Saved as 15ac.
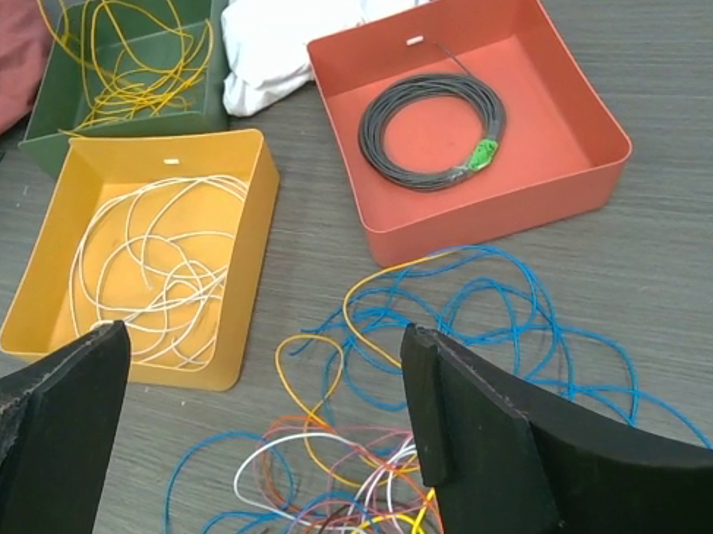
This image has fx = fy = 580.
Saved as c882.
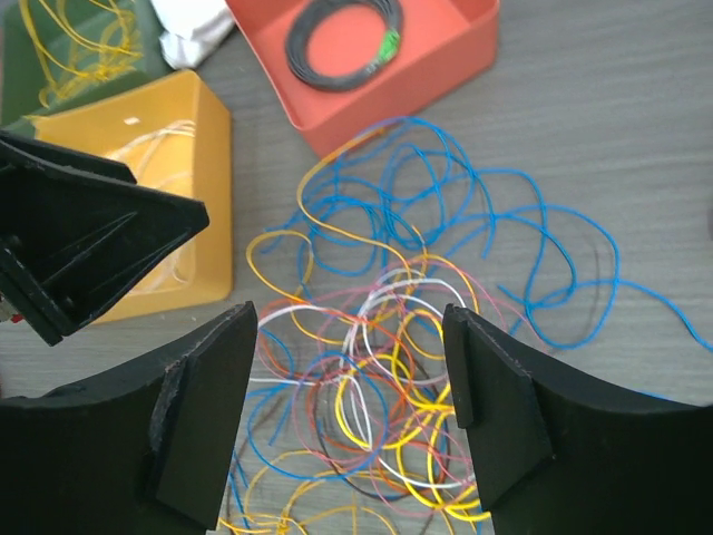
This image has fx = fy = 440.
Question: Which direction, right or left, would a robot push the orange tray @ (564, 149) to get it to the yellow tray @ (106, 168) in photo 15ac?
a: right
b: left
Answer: b

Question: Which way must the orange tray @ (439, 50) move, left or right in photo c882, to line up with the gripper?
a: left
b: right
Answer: a

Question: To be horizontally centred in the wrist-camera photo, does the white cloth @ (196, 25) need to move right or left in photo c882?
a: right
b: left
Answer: a

